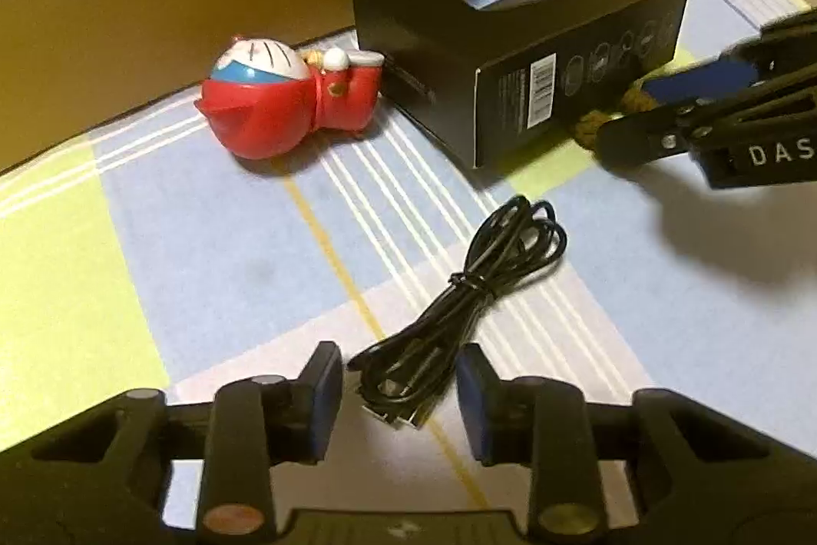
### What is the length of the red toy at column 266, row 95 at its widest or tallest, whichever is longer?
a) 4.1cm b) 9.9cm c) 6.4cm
c

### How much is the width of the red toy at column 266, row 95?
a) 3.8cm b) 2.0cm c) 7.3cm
a

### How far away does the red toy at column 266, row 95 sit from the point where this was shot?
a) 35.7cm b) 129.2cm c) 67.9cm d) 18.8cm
d

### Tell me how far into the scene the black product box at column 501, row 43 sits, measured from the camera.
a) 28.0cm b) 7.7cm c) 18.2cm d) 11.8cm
c

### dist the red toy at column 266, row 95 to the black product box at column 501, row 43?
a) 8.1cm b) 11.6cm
a

